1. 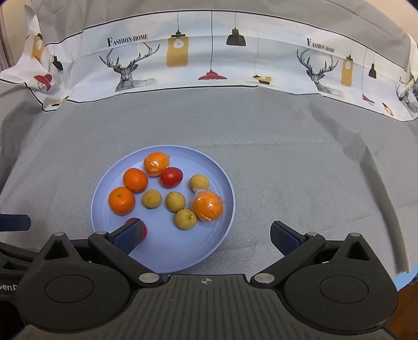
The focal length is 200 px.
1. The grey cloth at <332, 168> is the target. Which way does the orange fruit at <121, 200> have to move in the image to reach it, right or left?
Right.
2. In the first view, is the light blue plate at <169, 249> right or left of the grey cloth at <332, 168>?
Left.
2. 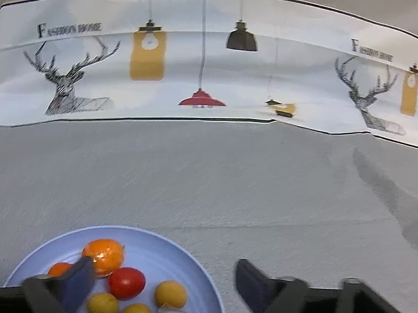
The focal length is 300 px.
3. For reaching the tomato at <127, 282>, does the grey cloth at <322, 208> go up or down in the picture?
Down.
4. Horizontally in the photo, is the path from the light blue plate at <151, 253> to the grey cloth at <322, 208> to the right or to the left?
Right.
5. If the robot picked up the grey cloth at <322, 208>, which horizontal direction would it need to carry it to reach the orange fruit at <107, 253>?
Left.
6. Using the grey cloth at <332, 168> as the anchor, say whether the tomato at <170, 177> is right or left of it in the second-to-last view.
Left.
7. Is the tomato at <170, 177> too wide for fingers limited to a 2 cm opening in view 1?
Yes.
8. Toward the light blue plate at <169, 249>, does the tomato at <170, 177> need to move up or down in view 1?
Down.
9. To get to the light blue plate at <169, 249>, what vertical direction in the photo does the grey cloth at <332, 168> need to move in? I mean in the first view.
Down.
